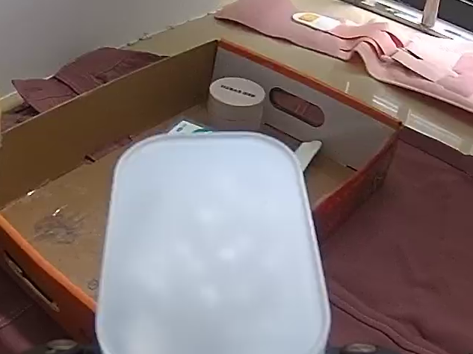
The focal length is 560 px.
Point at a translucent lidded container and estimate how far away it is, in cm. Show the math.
Pixel: (213, 249)
Opposite edges: (96, 302), (328, 302)
Size in the image = 328 - 96 = 232 px
Physical size ≈ 3.9 cm
Depth = focal length · physical size / size in the image = 560 · 3.9 / 232 = 9.4 cm
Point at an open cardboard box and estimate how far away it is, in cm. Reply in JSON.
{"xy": [63, 115], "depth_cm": 46.6}
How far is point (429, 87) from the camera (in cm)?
67.2
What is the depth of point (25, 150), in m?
0.449
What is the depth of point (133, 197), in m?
0.108
